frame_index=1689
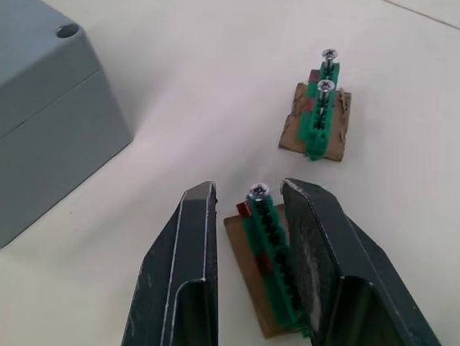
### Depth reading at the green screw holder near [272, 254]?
approximately 112 mm

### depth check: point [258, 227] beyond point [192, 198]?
yes

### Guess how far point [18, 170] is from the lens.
approximately 115 mm

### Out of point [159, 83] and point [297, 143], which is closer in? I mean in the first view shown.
point [297, 143]

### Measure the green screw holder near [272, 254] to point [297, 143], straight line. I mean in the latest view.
approximately 57 mm

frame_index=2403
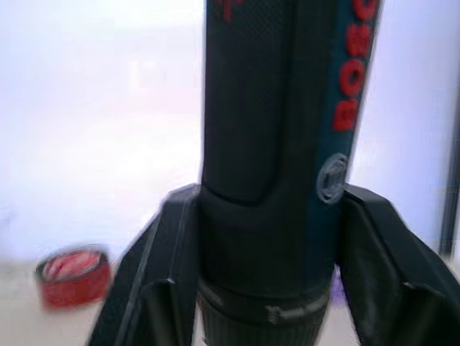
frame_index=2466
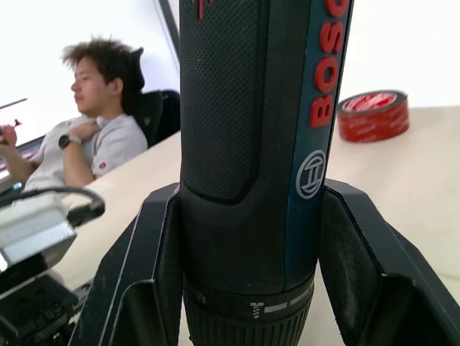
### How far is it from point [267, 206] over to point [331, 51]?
approximately 33 mm

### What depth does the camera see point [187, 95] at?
approximately 71 mm

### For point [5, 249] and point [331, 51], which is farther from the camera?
point [5, 249]

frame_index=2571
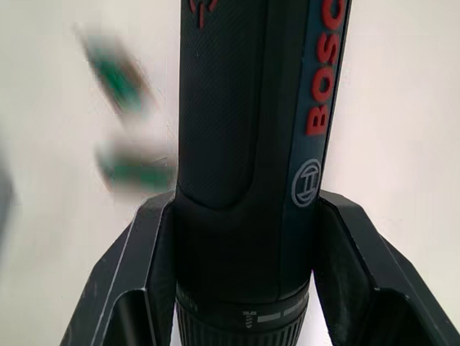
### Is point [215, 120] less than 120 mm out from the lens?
yes

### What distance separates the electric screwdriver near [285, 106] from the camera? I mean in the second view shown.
approximately 62 mm

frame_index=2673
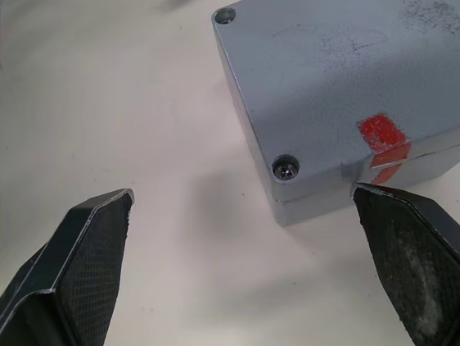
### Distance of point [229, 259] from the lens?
approximately 136 mm

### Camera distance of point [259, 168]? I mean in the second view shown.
approximately 67 mm

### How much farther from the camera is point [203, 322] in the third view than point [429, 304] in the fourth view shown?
31 mm

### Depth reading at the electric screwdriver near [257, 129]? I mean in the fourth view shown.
approximately 63 mm

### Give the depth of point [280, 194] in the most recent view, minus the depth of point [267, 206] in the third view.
28 mm

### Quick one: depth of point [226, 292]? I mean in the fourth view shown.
approximately 76 mm

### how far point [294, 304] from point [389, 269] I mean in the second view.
approximately 27 mm

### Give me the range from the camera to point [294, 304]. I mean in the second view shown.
approximately 80 mm

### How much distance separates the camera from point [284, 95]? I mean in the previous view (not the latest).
approximately 62 mm

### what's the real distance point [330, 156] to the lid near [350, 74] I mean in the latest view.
approximately 29 mm

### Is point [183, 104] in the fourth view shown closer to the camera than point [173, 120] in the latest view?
yes

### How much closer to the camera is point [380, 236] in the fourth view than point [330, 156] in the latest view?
24 mm

